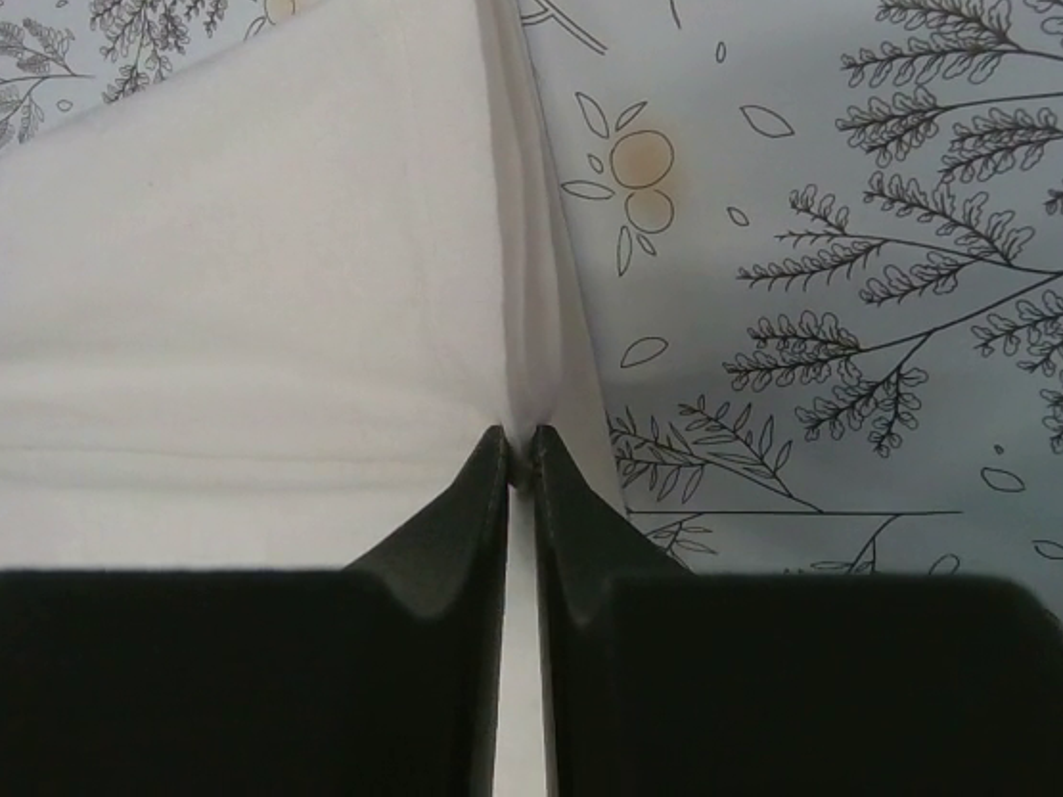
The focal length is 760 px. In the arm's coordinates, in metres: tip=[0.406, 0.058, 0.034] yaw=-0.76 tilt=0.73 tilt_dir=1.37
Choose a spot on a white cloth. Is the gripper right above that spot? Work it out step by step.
White cloth: pixel (232, 317)
Spot straight below the gripper: (558, 413)
Gap right in the image ≈ -0.089 m
Gap up in the image ≈ 0.014 m
Image right, in the arm's axes = (cos(yaw), sin(yaw)) = (cos(-0.76), sin(-0.76)) = (0.725, -0.689)
Image up, in the arm's axes = (-sin(yaw), cos(yaw)) = (0.689, 0.725)
Move = gap right × image right + gap up × image up = -0.089 × (0.725, -0.689) + 0.014 × (0.689, 0.725) = (-0.055, 0.071) m
New position = tip + move = (0.406, 0.058) + (-0.055, 0.071) = (0.351, 0.129) m
Length of the move = √((-0.055)² + 0.071²) = 0.090 m
Lined up (within 0.02 m)? 0.090 ≥ 0.02, so no
